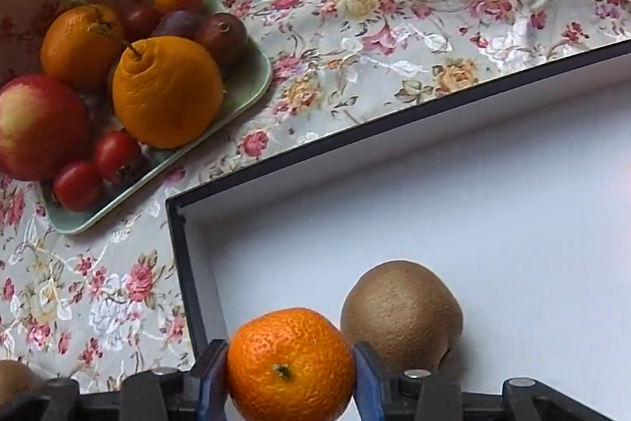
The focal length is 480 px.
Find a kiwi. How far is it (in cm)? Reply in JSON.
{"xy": [401, 316], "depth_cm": 18.8}
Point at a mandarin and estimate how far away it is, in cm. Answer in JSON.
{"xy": [290, 370], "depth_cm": 11.4}
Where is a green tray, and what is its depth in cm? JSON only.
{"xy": [246, 96], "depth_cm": 29.2}
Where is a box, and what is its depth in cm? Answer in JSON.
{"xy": [179, 225], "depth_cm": 24.1}
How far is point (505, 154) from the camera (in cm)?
23.9
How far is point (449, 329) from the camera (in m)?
0.189
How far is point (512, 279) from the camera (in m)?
0.219
